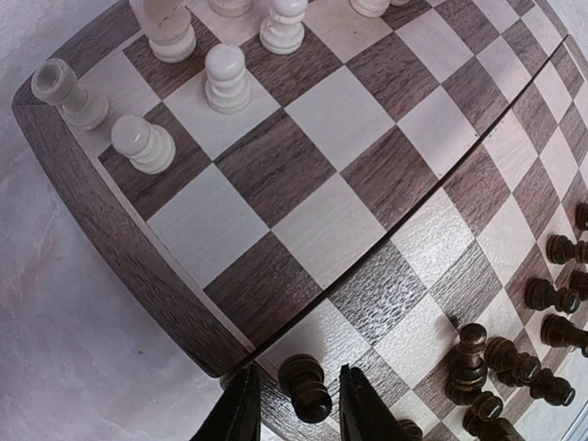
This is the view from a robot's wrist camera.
[INFO] end effector approach offset of the small dark pawn at <542, 296>: 3 cm
[INFO] pre-approach fingertip alignment for the small dark pawn at <542, 296>: right by 11 cm, up by 0 cm
